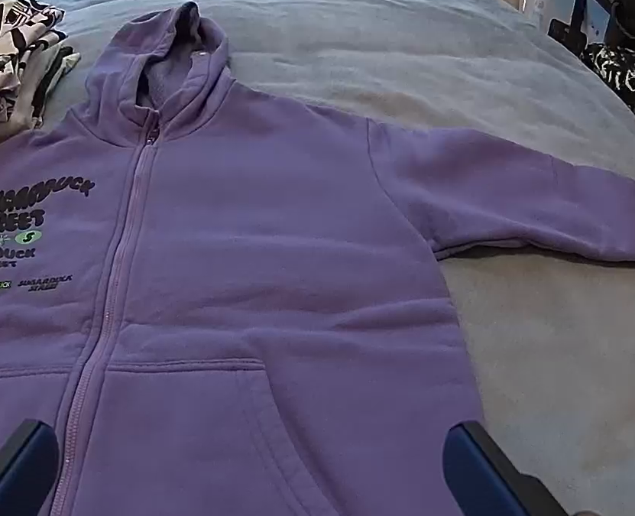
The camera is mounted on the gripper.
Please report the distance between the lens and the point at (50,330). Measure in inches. It's about 11.9 in away.
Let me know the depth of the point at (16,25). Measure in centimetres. Estimated at 48.9 cm.
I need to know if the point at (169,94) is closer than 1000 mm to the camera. Yes.
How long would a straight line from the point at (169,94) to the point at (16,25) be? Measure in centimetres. roughly 26.5 cm
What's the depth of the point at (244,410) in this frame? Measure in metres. 0.262 m, roughly.
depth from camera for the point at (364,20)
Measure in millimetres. 732 mm or so.
